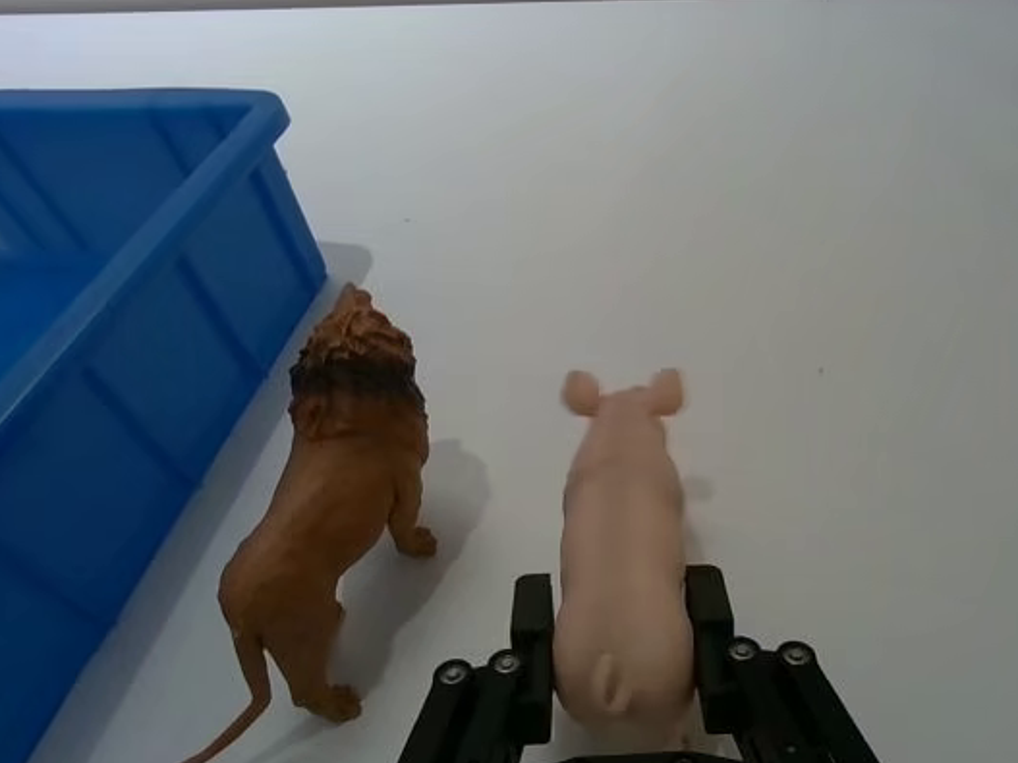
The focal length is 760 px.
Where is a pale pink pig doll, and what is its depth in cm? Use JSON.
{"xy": [624, 553], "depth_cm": 16.2}
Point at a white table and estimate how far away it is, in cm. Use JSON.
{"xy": [951, 230], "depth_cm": 28.5}
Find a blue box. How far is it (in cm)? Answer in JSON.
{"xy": [99, 381], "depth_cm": 19.7}
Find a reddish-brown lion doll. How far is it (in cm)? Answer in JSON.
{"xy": [342, 501], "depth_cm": 17.6}
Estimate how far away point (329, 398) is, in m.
0.182
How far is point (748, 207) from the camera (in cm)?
30.8
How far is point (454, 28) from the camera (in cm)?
43.9
